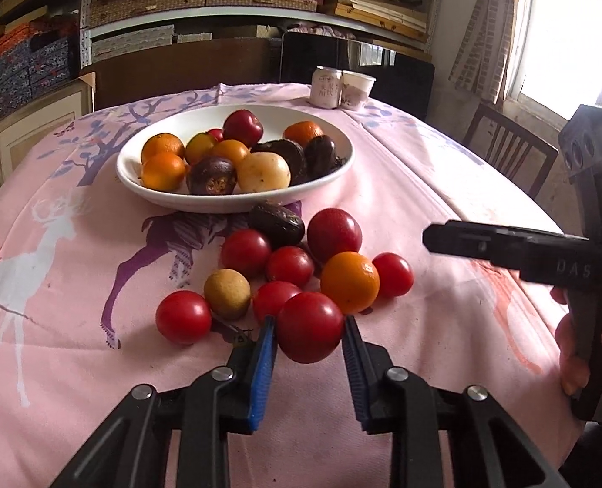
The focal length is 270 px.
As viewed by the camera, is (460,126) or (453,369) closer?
(453,369)

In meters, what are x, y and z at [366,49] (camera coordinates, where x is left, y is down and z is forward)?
(-0.324, -1.010, 1.085)

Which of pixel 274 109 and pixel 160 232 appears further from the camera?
pixel 274 109

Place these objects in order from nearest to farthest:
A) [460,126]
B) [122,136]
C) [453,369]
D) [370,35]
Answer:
[453,369], [122,136], [370,35], [460,126]

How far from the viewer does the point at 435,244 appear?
0.475 feet

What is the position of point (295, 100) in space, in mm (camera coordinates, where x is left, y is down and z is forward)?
(13, -321, 538)

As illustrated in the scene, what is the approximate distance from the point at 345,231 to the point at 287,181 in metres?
0.067

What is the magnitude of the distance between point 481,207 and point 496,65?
1317 millimetres

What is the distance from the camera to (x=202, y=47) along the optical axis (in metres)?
0.894

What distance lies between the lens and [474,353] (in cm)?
14.0

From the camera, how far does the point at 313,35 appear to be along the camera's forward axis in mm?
963

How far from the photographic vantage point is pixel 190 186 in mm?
188

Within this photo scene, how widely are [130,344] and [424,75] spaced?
5.792 ft

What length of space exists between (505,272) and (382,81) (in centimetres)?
140.0

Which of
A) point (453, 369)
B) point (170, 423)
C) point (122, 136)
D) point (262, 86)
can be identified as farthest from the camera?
point (262, 86)

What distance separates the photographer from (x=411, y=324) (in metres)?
0.158

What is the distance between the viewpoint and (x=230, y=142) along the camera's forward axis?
0.229 meters

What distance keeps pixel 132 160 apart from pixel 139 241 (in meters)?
0.113

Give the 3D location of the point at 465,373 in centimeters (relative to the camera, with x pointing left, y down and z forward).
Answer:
(-10.2, 8.0, 12.9)

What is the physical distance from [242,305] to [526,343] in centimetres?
21.2

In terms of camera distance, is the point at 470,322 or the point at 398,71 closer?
the point at 470,322

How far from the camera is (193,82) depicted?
981 mm

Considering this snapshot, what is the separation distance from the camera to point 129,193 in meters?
0.229
